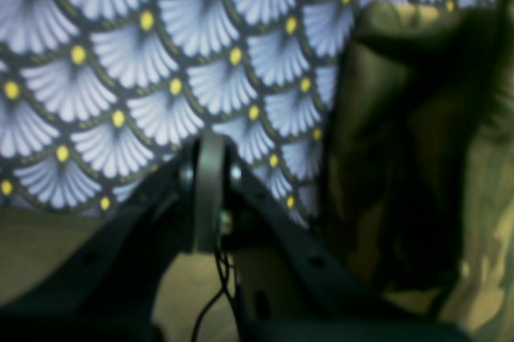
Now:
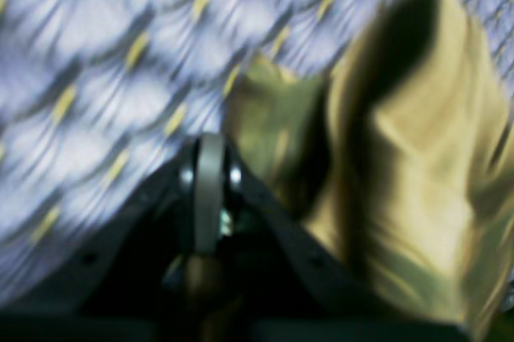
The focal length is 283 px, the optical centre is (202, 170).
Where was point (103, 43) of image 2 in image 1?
out of view
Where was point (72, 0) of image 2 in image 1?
out of view
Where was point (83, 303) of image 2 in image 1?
on the gripper
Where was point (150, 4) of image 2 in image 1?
out of view
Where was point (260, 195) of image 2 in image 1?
on the gripper
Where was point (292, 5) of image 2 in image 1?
out of view
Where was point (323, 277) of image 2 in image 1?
on the gripper
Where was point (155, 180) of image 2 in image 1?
on the gripper
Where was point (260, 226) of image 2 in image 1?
on the gripper
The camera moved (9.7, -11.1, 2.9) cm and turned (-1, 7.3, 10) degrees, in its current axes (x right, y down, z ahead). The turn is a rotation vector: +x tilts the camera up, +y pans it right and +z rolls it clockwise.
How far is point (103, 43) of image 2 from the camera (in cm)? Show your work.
Same point in image 1: out of view, so can't triangulate
Estimated depth ≈ 8.8 cm
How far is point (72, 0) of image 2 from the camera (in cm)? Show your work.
Same point in image 1: out of view, so can't triangulate
Estimated depth ≈ 8.1 cm
